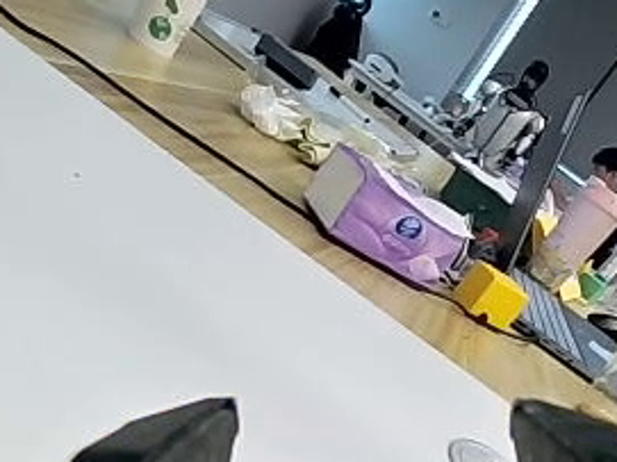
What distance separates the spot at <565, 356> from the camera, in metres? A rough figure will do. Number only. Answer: 0.71
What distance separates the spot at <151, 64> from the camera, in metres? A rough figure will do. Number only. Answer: 0.80
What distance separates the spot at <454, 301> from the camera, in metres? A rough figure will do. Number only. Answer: 0.68
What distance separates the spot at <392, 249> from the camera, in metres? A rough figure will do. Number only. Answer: 0.63
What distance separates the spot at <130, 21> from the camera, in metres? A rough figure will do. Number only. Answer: 0.94
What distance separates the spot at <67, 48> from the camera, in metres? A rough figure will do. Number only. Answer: 0.66
